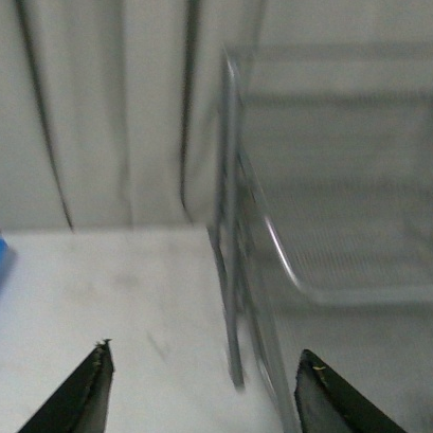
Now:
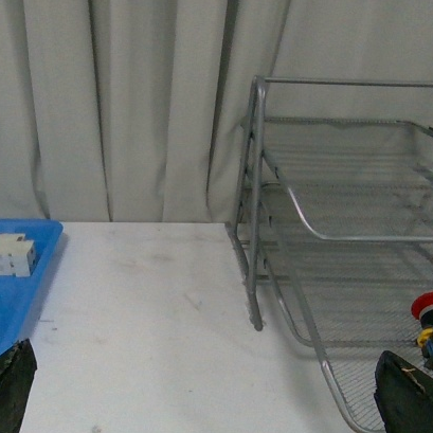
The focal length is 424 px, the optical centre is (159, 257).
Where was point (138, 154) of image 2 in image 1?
[93, 151]
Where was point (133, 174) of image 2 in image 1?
[90, 175]
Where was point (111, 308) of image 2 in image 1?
[53, 359]
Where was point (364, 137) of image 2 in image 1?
[378, 118]
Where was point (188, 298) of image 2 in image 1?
[152, 340]
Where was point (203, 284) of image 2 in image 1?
[173, 318]
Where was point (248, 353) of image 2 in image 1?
[222, 427]
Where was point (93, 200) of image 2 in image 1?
[46, 208]
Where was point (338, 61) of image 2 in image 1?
[343, 21]
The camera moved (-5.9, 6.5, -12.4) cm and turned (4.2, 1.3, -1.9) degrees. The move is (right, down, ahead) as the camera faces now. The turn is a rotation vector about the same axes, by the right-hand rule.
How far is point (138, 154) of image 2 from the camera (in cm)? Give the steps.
In image 1: (93, 151)
Lens distortion: small
With the camera's turn undone = (93, 151) rotated by (-4.2, -1.3, 1.9) degrees = (87, 181)
Disparity in x = 87 - 138 = -51 px
Pixels from centre = 87 - 159 = -72 px
Depth = (focal length * move right - pixels from centre * move ahead) / disparity = (424 * (-5.9) - (-72) * (-12.4)) / (-51) = (-2501.6 - 892.8) / (-51) = -3394.4 / (-51) = 66.6 cm
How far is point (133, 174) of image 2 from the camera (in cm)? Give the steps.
In image 1: (90, 175)
Lens distortion: small
With the camera's turn undone = (90, 175) rotated by (-4.2, -1.3, 1.9) degrees = (83, 204)
Disparity in x = 83 - 133 = -50 px
Pixels from centre = 83 - 159 = -76 px
Depth = (focal length * move right - pixels from centre * move ahead) / disparity = (424 * (-5.9) - (-76) * (-12.4)) / (-50) = (-2501.6 - 942.4) / (-50) = -3444 / (-50) = 68.9 cm
